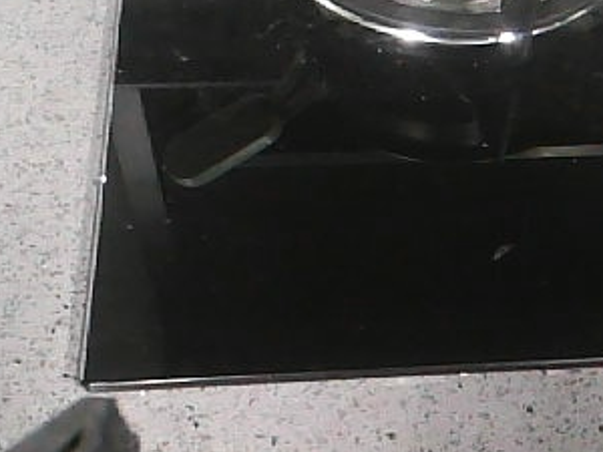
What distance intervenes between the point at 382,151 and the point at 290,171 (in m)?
0.037

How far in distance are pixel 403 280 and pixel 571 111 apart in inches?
4.28

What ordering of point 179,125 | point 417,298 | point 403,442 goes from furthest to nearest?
point 179,125 > point 417,298 > point 403,442

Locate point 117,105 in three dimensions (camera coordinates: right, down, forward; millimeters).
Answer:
(-72, -48, 404)

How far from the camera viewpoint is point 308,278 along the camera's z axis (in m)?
0.353

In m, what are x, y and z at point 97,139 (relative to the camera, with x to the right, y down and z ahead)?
(-0.079, -0.033, 0.397)

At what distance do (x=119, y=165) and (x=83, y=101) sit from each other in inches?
1.59

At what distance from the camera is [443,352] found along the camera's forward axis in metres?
0.334

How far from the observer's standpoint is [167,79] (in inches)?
16.16

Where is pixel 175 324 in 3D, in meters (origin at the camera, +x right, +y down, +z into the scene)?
(-0.043, 0.034, 0.345)

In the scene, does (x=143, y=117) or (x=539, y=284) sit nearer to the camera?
(x=539, y=284)

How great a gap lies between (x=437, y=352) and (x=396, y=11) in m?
0.157

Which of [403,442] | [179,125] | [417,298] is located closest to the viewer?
[403,442]

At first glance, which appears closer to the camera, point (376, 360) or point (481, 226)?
point (376, 360)

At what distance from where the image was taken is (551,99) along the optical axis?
400 millimetres

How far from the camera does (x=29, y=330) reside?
0.348 m

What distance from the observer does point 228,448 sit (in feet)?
1.049

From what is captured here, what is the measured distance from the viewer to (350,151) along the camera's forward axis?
38.6 centimetres

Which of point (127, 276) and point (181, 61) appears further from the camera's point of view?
point (181, 61)

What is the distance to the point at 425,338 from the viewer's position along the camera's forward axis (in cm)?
33.7

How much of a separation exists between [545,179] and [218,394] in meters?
0.149

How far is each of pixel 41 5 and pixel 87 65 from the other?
4.2 centimetres

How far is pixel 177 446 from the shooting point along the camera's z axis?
320mm
